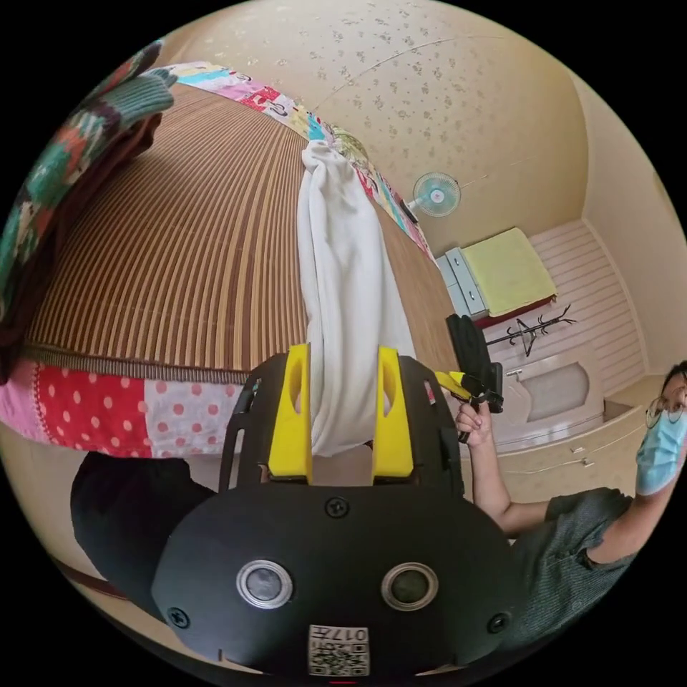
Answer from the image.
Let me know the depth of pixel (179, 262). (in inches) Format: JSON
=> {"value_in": 6.0}
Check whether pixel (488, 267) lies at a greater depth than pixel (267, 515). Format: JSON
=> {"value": true}
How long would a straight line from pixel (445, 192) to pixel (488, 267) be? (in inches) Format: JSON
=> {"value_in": 51.6}
